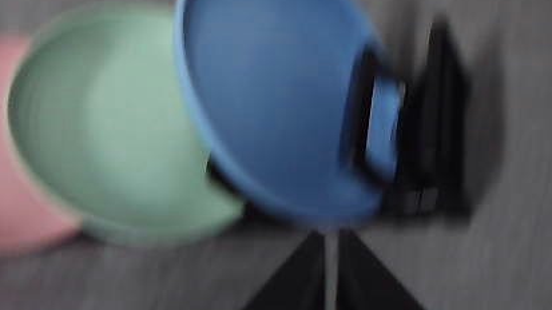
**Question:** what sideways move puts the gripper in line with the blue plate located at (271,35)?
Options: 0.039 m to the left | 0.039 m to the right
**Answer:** 0.039 m to the left

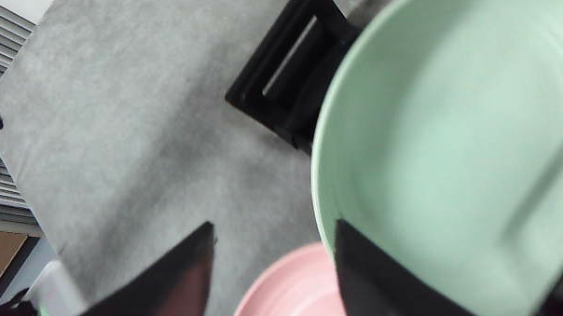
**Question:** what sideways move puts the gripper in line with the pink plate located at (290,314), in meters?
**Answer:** 0.013 m to the right

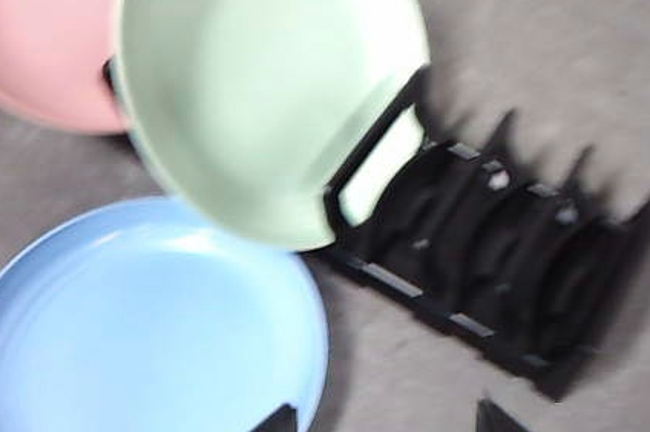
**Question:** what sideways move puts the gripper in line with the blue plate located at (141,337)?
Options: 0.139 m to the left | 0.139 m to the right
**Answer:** 0.139 m to the left

